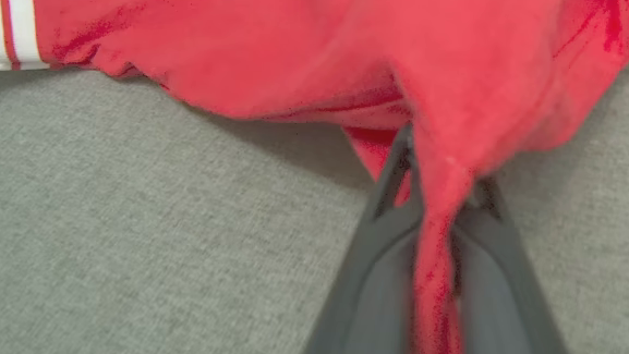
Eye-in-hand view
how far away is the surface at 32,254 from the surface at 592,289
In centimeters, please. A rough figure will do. 18
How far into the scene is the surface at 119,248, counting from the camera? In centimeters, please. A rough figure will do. 19
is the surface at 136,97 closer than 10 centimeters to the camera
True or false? False.
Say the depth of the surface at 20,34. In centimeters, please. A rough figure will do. 26
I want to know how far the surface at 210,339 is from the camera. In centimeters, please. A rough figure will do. 16
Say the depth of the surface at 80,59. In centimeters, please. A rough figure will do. 26
